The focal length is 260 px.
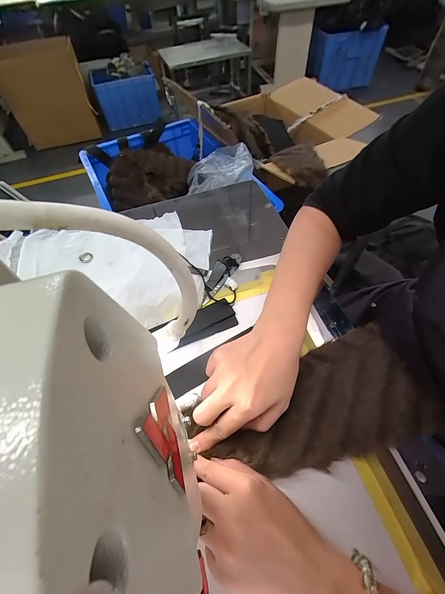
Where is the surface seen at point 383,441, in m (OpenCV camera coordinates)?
(0.154, 0.137, 0.249)

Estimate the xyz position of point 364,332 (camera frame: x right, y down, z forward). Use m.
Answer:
(0.170, 0.043, 0.314)

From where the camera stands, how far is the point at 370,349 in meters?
0.299

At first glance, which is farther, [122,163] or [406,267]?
[406,267]

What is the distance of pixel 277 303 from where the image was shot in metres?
0.282

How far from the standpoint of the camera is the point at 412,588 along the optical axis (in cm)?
20.7

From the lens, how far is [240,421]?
0.238 metres

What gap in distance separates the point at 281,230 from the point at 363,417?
0.288m

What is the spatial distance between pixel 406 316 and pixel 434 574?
11.63 inches

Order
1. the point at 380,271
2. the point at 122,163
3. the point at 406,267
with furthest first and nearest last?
the point at 406,267 → the point at 380,271 → the point at 122,163

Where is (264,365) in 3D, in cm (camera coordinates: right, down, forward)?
(4.0, 6.5, 24.8)

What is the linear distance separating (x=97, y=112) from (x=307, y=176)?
2308mm

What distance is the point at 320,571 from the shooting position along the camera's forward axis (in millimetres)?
178

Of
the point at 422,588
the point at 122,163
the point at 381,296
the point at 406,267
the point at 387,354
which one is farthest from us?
the point at 406,267

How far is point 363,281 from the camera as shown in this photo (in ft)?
3.612

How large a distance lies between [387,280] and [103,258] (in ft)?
3.798

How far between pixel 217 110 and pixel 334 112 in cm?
38.5

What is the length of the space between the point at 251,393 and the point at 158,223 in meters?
0.346

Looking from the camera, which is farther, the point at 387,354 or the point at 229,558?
the point at 387,354

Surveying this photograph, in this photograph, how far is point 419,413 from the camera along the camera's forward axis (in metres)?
0.261

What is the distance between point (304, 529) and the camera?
0.658ft

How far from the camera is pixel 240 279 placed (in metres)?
0.381

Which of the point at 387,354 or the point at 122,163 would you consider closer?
the point at 387,354
